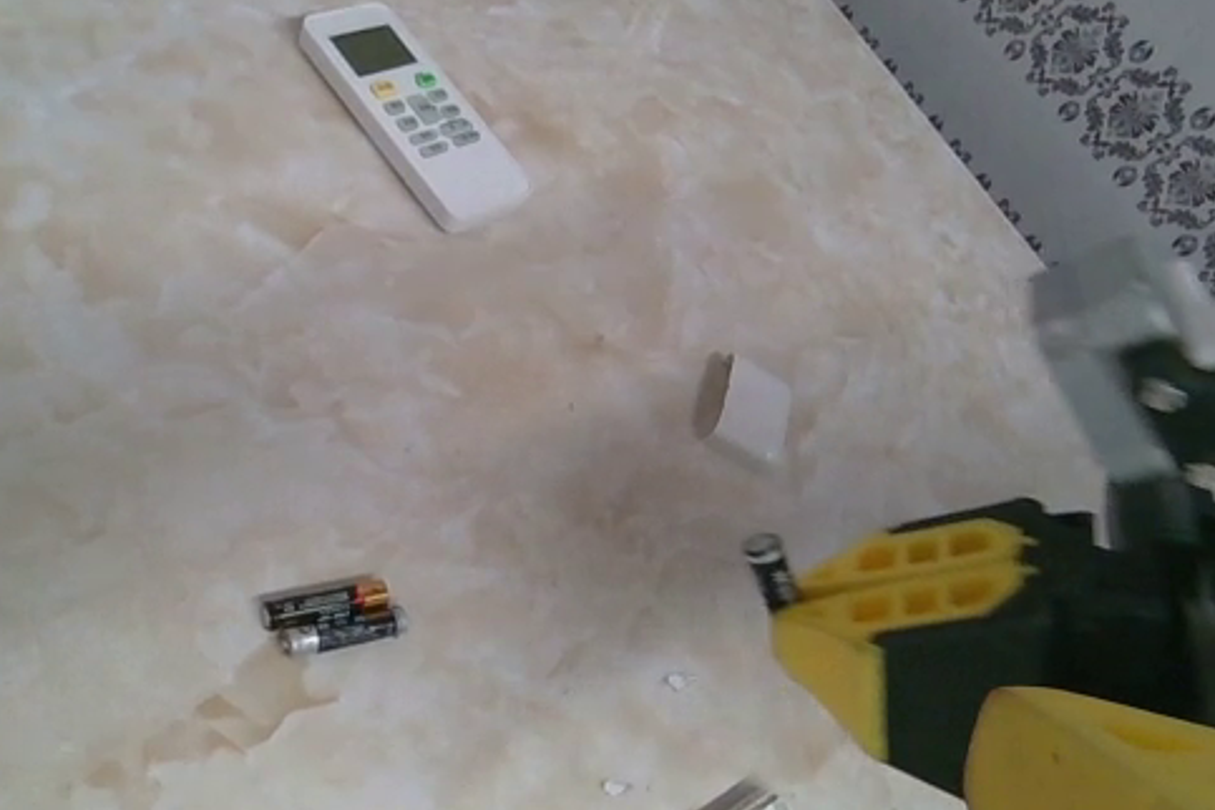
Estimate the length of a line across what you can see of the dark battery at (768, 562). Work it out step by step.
Physical size ≈ 2.0 cm
Edges: (756, 534), (788, 605)
Apparent size = sqrt((788 - 756)^2 + (605 - 534)^2) = 78 px
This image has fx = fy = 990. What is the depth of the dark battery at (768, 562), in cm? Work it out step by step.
Depth = focal length * physical size / apparent size = 990 * 2.0 / 78 = 25.4 cm
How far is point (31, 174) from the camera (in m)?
0.386
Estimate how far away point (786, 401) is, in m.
0.479
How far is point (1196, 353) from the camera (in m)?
0.177
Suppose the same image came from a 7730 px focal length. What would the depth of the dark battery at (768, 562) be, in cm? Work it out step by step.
Depth = focal length * physical size / apparent size = 7730 * 2.0 / 78 = 198.2 cm
